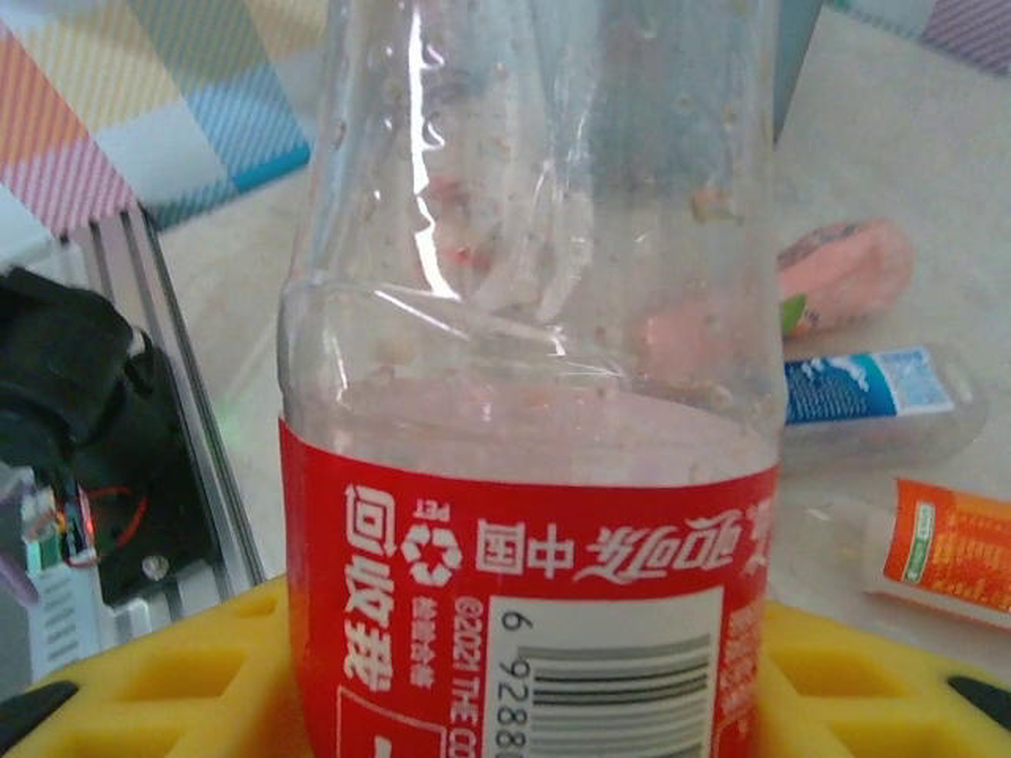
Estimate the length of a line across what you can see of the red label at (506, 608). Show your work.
Physical size ≈ 4.8 cm
Edges: (292, 589), (759, 632)
Size in pixels = √((759 − 292)² + (632 − 589)²) = 469 px
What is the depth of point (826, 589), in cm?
31.8
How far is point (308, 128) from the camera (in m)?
0.647
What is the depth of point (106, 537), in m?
0.385
